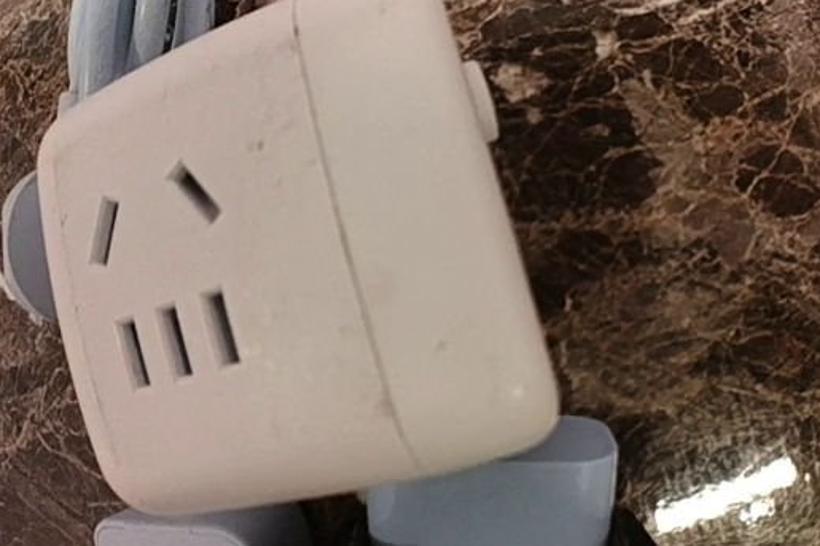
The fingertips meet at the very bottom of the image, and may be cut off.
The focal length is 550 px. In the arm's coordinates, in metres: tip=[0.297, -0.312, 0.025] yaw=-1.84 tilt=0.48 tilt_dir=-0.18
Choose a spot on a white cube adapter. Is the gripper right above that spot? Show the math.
White cube adapter: pixel (296, 312)
Where the gripper would land: (493, 541)
Gap right in the picture ≈ -0.017 m
Gap up in the picture ≈ 0.046 m
Picture right, in the arm's axes = (cos(yaw), sin(yaw)) = (cos(-1.84), sin(-1.84)) = (-0.266, -0.964)
Picture up, in the arm's axes = (-sin(yaw), cos(yaw)) = (0.964, -0.266)
Move = gap right * picture right + gap up * picture up = -0.017 * (-0.266, -0.964) + 0.046 * (0.964, -0.266) = (0.049, 0.004) m
Goal = tip + move = (0.297, -0.312) + (0.049, 0.004) = (0.346, -0.308) m
Distance to move = sqrt(0.049^2 + 0.004^2) = 0.049 m
Lined up (within 0.02 m)? 0.049 >= 0.02, so no
